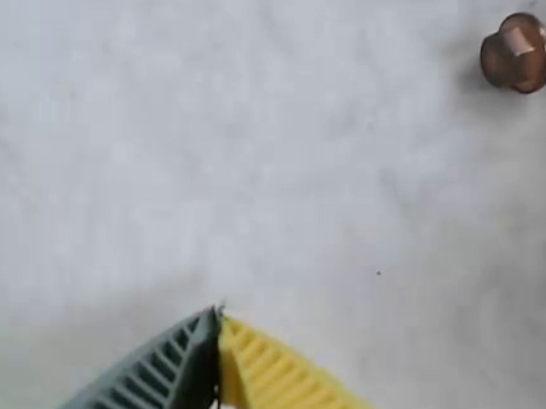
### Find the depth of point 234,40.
6.5 inches

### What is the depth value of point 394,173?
6.1 inches

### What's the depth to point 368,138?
6.2 inches

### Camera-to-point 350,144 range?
6.2 inches

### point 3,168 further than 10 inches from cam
no

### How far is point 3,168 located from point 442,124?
4.8 inches

